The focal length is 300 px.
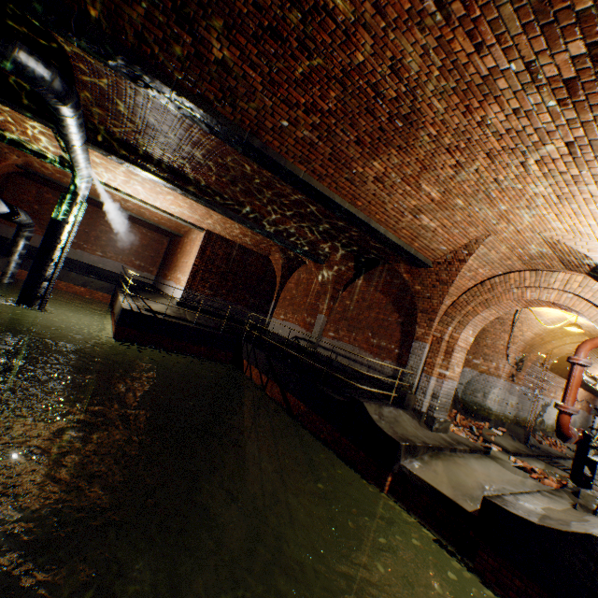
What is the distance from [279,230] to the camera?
10844mm

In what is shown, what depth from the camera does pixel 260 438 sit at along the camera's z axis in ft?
34.1

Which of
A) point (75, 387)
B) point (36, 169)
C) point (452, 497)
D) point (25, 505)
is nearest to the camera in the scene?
point (452, 497)

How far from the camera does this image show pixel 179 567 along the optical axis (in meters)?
7.43

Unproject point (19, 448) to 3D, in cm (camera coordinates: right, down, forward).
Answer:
(-872, 467, 932)

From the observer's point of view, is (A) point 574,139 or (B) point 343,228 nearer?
(A) point 574,139

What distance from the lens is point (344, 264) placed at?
1201cm

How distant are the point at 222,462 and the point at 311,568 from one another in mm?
5430

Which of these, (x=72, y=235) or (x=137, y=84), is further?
(x=72, y=235)

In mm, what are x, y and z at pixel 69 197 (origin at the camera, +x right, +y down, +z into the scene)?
(-8996, -3976, 11727)

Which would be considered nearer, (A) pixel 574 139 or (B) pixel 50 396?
(A) pixel 574 139

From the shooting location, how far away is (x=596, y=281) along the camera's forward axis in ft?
21.1

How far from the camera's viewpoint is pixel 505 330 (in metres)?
11.6

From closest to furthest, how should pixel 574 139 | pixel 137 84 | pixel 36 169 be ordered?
pixel 574 139 < pixel 137 84 < pixel 36 169

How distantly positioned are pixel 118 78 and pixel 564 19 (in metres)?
6.28

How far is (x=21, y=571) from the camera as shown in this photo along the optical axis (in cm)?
642

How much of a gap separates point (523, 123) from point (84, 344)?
2298 centimetres

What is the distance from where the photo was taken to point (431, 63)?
3.25 meters

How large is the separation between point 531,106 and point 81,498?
1296 cm

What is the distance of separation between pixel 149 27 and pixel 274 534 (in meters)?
11.2

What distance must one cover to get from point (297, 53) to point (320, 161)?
6.26 ft

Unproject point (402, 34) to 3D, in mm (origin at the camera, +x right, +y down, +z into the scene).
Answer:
(1060, -2718, 3068)

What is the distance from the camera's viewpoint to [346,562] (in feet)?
21.4
